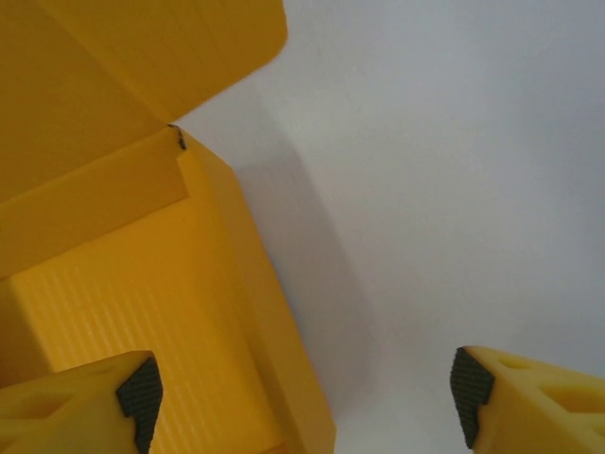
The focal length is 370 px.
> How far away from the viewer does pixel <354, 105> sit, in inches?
5in
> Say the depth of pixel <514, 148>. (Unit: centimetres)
13cm
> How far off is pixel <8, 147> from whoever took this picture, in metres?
0.07m
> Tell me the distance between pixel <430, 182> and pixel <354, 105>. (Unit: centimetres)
4cm
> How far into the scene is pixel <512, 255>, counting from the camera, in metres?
0.13m
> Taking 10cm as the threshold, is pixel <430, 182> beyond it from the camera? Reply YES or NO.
YES
